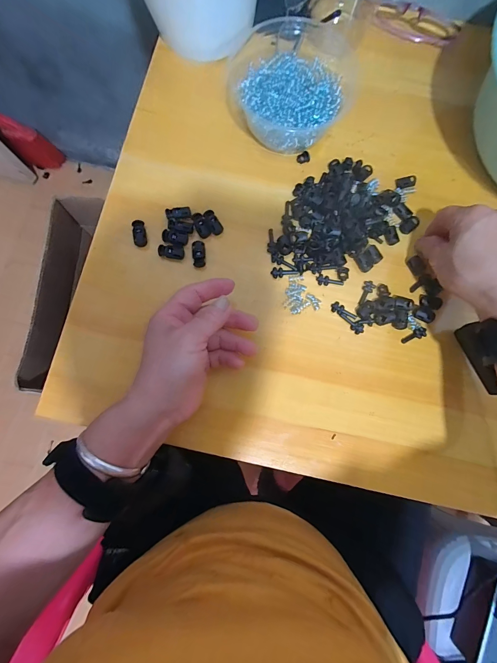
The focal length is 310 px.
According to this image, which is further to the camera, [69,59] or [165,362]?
[69,59]

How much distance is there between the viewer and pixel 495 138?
34.8 cm

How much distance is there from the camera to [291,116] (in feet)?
1.14

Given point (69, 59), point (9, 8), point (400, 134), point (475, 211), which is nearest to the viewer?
point (475, 211)

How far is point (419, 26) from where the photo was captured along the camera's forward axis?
0.41m

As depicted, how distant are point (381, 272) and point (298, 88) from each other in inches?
8.99

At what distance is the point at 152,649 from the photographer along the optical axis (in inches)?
7.06

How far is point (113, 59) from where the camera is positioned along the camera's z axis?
0.66 meters

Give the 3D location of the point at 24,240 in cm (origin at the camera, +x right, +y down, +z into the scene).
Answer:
(-65.5, -26.7, 90.5)

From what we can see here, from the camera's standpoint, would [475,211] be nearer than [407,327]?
Yes

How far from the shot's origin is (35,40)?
1.993ft

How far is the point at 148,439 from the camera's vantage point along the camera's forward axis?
0.23 metres

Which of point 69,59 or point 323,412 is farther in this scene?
point 69,59

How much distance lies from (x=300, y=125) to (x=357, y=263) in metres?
0.16

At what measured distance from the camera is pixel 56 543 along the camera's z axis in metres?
0.22

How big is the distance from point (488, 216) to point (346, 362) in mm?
176

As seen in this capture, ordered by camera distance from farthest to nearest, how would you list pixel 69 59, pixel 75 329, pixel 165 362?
pixel 69 59, pixel 75 329, pixel 165 362

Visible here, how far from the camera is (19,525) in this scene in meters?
0.21

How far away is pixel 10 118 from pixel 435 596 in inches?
54.05

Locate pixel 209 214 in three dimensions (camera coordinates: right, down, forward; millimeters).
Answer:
(-43, -131, 346)

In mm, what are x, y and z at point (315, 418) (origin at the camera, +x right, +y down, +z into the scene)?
(67, 88, 313)

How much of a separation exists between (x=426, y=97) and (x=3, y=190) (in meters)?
1.05

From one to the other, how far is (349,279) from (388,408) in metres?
0.14
